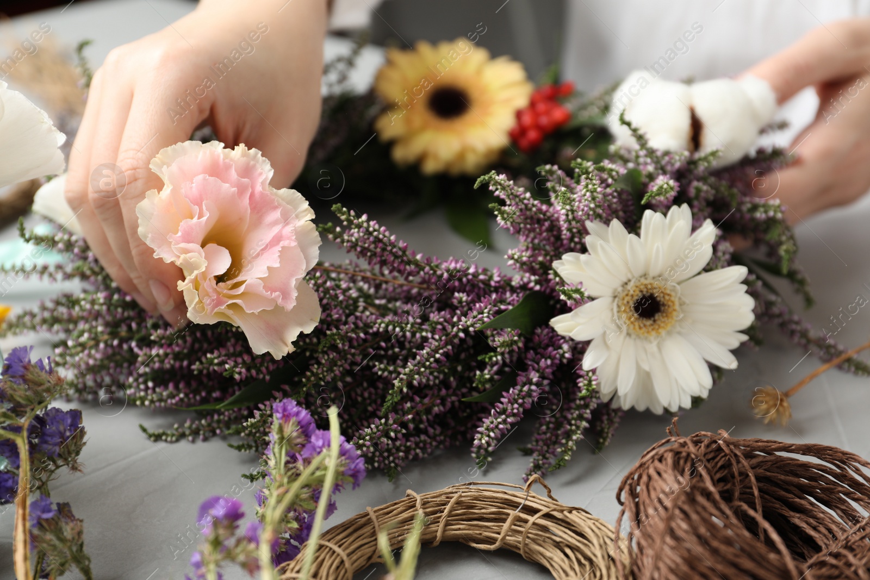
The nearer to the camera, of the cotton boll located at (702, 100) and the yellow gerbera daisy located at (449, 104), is the cotton boll.
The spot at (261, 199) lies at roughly 0.315m from the camera.
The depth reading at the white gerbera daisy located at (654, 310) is 0.352m.
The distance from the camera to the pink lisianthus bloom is 0.323m.
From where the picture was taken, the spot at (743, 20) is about 0.597m away.
